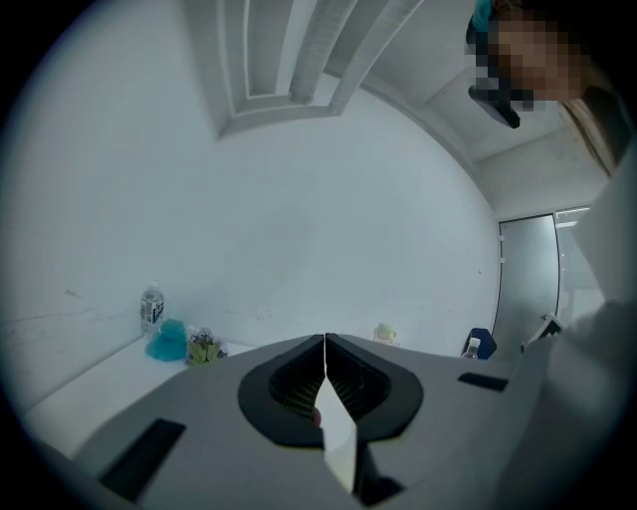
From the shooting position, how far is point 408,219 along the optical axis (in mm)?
791

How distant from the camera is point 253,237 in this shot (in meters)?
0.54

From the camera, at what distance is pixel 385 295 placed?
0.71 m

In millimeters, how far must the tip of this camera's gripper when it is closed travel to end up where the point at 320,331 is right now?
559

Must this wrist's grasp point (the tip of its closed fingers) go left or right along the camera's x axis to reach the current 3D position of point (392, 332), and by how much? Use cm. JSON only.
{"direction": "right", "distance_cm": 27.3}

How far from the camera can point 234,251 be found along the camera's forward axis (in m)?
0.52

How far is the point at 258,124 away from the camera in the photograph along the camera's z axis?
55.7cm

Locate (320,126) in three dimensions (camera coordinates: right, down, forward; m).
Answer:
(-0.005, -0.706, 0.656)

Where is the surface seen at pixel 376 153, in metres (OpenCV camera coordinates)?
(0.322, -0.610, 0.754)

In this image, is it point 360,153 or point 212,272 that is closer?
point 212,272

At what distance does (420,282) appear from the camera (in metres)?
0.80

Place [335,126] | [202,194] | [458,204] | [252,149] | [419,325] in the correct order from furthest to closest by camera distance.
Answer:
[458,204], [419,325], [335,126], [252,149], [202,194]

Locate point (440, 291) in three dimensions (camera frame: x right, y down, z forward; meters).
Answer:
(0.813, 0.233, 0.865)

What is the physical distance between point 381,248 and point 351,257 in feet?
0.58

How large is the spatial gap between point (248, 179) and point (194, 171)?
240 millimetres

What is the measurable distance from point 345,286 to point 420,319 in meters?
0.58

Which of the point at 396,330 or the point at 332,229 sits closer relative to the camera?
the point at 332,229

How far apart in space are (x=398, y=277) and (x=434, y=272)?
1.129 feet

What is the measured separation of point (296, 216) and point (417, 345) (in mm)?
1033

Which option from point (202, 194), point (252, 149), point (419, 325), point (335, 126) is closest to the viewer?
point (202, 194)

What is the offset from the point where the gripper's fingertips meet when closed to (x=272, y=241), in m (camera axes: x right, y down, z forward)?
(-0.200, -0.115, 0.453)

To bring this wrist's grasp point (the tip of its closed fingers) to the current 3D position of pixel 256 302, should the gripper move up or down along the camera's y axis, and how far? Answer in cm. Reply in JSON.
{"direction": "down", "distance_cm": 11.7}

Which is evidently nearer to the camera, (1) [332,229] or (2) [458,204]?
(1) [332,229]

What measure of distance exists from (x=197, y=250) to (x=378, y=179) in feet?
3.00

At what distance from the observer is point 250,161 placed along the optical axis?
54.6 cm

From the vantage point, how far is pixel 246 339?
0.51 metres

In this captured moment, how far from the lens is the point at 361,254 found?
2.226 feet
